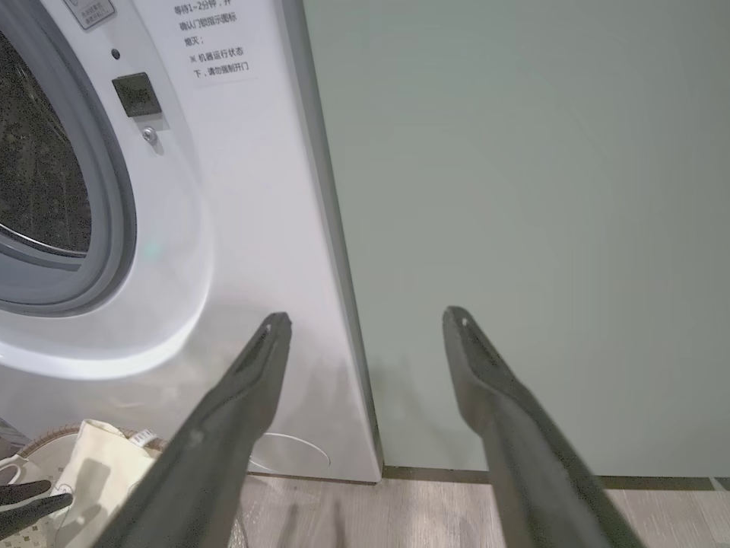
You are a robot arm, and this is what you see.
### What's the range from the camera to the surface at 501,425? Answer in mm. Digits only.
72

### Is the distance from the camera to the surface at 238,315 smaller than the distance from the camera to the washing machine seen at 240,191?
no

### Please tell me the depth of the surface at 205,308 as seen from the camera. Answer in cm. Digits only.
29.3

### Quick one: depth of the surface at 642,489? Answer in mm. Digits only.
460

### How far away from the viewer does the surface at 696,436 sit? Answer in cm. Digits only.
33.2

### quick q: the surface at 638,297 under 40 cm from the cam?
yes

